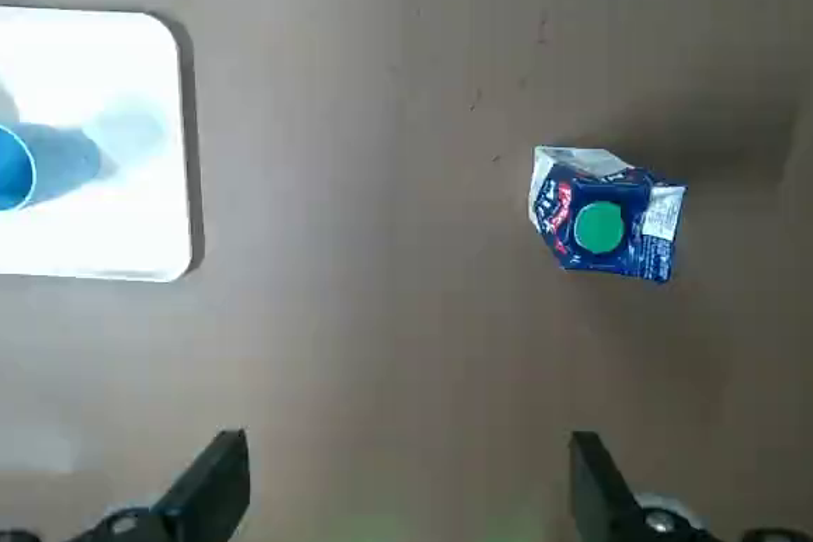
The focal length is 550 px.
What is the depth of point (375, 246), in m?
0.568
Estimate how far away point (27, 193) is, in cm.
50.2
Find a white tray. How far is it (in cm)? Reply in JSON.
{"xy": [96, 73], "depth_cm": 52.3}
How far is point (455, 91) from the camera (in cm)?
53.0
